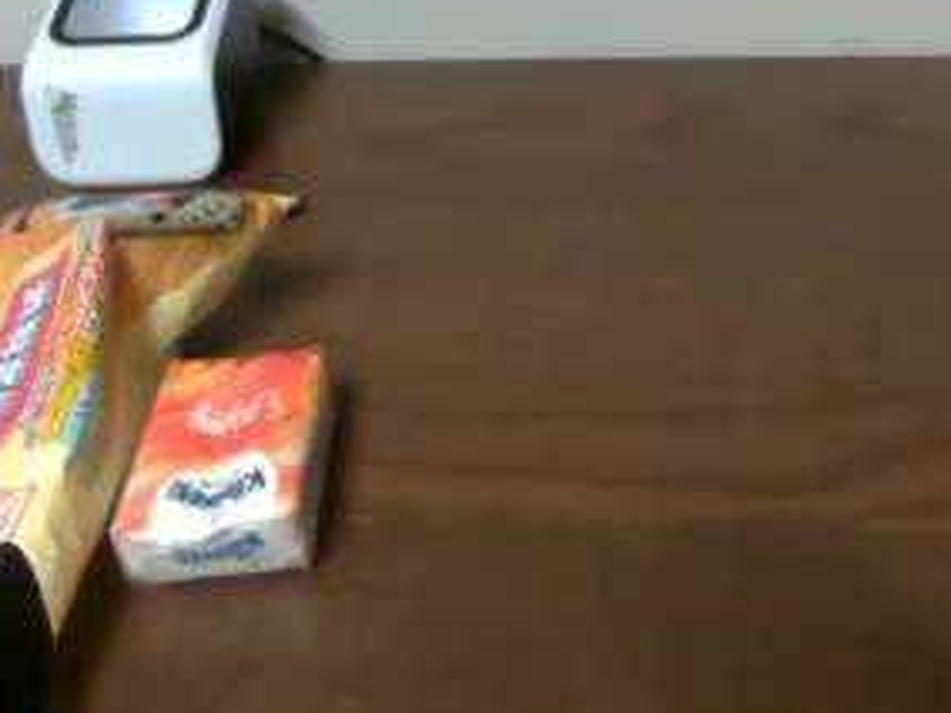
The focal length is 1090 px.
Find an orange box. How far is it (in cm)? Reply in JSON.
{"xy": [219, 510], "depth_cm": 29.3}
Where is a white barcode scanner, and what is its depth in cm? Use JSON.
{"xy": [142, 55], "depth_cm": 48.1}
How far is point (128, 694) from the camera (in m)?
0.28
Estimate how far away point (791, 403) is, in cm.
36.0
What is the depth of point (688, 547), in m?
0.31
